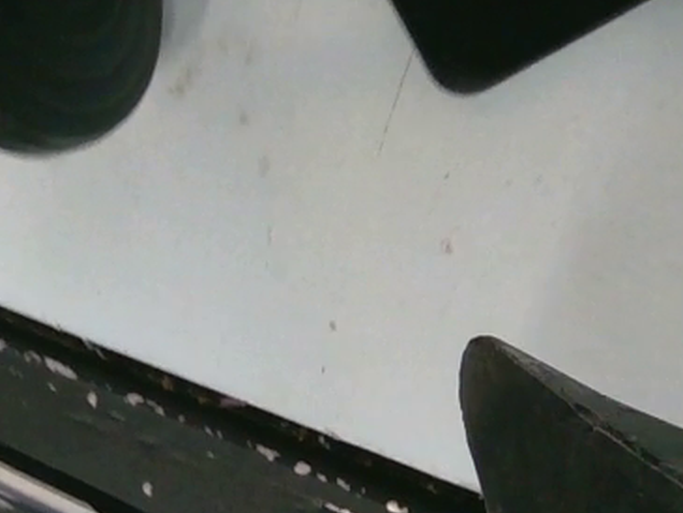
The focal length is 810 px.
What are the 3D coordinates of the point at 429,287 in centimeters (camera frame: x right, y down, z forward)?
(2.7, 1.0, 26.1)

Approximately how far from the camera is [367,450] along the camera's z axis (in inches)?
10.73

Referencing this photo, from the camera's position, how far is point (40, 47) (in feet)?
0.71

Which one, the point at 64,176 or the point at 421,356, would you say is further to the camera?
the point at 64,176

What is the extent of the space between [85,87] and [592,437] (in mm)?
179

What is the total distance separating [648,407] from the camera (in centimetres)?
24.7

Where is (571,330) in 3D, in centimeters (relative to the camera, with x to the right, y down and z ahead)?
(6.7, 2.2, 25.1)

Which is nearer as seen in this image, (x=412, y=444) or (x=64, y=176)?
(x=412, y=444)

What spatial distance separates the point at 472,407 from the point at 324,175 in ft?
0.43

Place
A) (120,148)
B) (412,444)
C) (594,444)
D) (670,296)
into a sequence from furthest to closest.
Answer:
(120,148)
(412,444)
(670,296)
(594,444)

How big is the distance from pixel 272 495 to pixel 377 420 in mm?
46

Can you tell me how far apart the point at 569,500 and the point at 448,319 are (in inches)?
5.95

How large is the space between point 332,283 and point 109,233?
86mm

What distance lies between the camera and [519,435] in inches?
5.03

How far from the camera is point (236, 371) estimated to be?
280 mm

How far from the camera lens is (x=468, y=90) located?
24.6 centimetres

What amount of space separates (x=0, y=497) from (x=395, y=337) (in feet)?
0.57

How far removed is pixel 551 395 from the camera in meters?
0.12

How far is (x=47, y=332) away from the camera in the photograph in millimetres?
306

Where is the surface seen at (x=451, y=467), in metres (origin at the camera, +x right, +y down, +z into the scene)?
(0.034, 0.067, 0.263)

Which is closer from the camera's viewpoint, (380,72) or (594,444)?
(594,444)

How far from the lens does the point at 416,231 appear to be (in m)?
0.26

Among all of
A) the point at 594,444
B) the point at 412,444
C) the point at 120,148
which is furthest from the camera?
the point at 120,148
